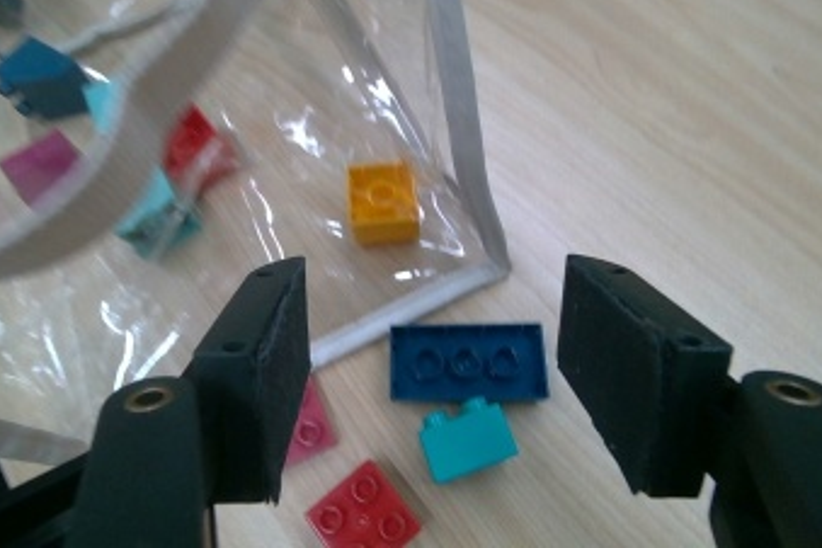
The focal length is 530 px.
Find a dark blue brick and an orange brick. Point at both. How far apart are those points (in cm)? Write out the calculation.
Dark blue brick: at (471, 362), depth ≈ 22.0 cm
Orange brick: at (384, 202), depth ≈ 23.7 cm
Offset across the image ≈ 7.8 cm
Depth offset = 23.7 − 22.0 = 1.7 cm
Straight-line distance = √(offset across the image² + depth offset²) = √(7.8² + 1.7²) = 8.0 cm
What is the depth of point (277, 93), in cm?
29.4
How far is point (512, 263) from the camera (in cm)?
24.7
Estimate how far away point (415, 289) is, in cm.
24.3
